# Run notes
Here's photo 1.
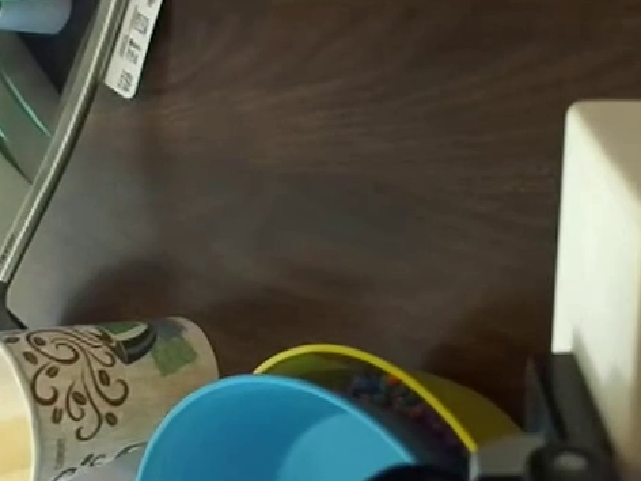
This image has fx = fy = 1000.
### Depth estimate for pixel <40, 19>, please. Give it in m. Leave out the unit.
1.644

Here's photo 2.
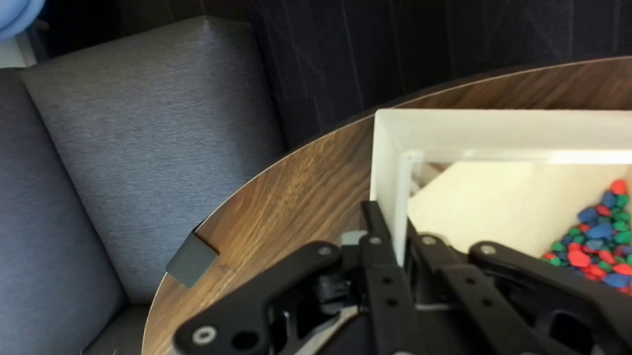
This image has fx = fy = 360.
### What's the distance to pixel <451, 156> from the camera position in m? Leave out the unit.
0.125

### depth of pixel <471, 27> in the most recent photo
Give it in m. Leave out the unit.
1.099

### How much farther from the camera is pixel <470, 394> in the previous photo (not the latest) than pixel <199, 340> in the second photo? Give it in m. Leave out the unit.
0.330

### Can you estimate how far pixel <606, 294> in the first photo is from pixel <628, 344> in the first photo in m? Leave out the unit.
0.013

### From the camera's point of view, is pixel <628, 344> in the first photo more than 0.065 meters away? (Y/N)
Y.

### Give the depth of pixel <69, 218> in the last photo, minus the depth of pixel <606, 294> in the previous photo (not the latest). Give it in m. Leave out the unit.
1.012

